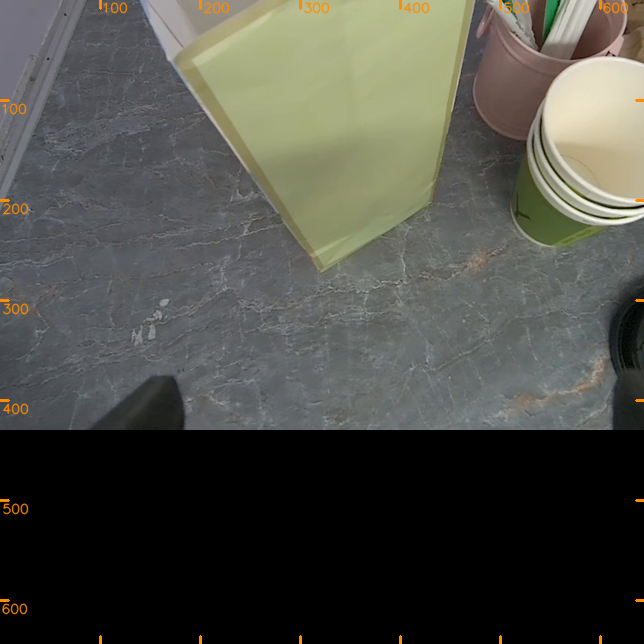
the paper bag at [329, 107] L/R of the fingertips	left
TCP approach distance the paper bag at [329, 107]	110 millimeters
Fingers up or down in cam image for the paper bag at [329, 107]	up
